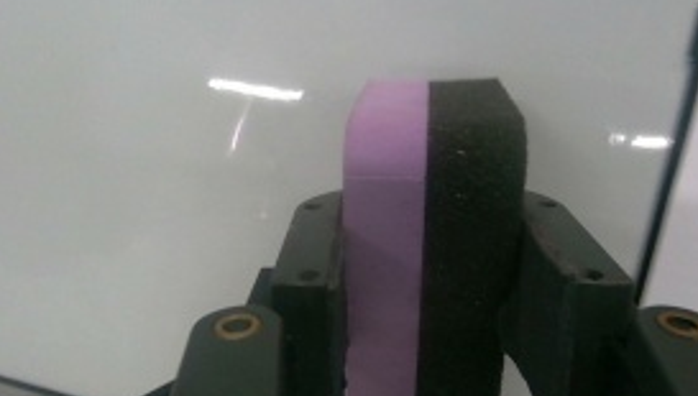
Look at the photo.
range delta the surface at [223, 236] minus the eraser located at [428, 282]:
0.070 m.
range delta the surface at [246, 3] minus the surface at [387, 121]:
0.054 m.
range delta the surface at [655, 289] minus the surface at [443, 167]:
0.142 m.
range delta the surface at [216, 254] minus the surface at [660, 394]:
0.101 m.
estimated 3D distance, the surface at [443, 167] to the surface at [216, 254]:
0.095 m.
the surface at [387, 121]–the eraser located at [428, 282] distance:
0.026 m.
